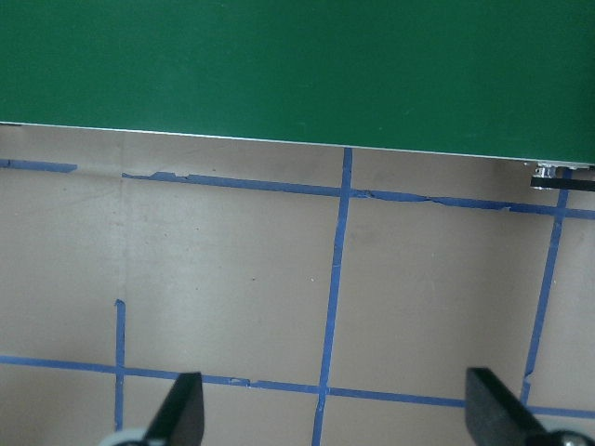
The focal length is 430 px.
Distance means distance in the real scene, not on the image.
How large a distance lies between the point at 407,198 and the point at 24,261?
44.8 cm

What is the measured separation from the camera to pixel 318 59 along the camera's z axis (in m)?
0.39

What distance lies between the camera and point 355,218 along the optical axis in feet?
1.60

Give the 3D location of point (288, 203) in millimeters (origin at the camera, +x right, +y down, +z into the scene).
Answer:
(-12, -22, 487)

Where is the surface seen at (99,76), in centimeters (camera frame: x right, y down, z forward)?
(-18.6, -13.6, 40.0)

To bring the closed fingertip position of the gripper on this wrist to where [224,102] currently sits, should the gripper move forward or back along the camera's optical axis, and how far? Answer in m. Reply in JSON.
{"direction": "forward", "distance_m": 0.239}

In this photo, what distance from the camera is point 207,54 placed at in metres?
0.40

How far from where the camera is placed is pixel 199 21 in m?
0.39

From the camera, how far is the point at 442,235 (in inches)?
19.14

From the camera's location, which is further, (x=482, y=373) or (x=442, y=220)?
(x=442, y=220)

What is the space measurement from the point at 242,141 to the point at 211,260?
14.1 cm

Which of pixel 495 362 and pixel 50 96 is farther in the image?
pixel 495 362

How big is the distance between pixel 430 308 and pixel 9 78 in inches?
19.48

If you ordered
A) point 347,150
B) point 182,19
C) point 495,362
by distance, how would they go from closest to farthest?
point 182,19, point 347,150, point 495,362

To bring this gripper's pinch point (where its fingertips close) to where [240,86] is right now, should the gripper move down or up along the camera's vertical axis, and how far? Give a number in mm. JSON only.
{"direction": "up", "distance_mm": 183}

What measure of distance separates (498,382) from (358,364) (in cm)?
40.0

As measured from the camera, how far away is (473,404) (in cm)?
13.9

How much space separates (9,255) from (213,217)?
24.3 centimetres

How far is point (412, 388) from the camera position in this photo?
51.7 cm

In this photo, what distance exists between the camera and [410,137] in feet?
1.30

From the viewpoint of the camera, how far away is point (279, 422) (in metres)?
0.53

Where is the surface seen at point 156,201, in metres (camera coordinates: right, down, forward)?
(-0.162, -0.025, 0.491)

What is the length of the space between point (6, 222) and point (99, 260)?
0.367 feet

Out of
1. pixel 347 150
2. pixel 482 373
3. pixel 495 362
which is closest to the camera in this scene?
pixel 482 373

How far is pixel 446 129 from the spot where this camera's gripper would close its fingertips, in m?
0.30

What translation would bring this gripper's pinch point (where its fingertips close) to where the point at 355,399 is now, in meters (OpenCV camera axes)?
(0.056, 0.155, 0.362)

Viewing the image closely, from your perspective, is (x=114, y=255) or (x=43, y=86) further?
(x=114, y=255)
